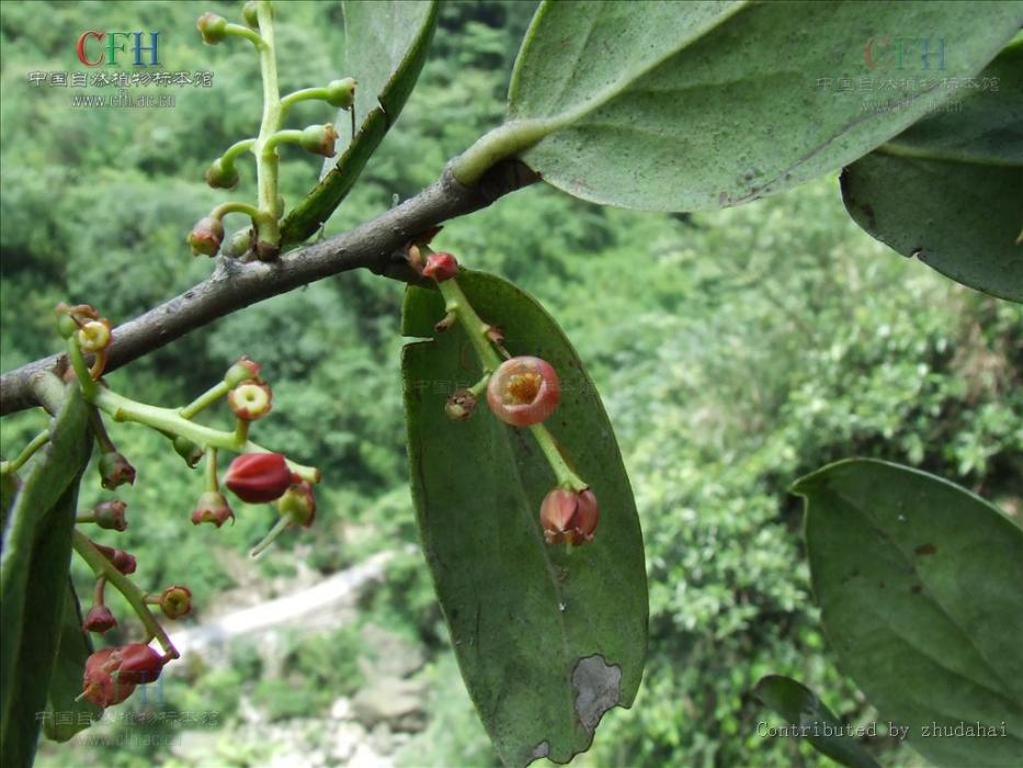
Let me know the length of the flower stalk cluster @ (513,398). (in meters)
close to 0.034 meters
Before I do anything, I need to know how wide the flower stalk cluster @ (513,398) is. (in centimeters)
About 1.1 centimeters, judging by the image.
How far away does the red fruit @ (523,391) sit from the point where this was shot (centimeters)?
Around 15.2 centimeters.
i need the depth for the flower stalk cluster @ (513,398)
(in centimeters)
Depth: 15.1 centimeters.
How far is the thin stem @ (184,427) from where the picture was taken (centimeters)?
13.9 centimeters, roughly.
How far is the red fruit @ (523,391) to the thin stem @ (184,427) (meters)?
That's roughly 0.034 meters.
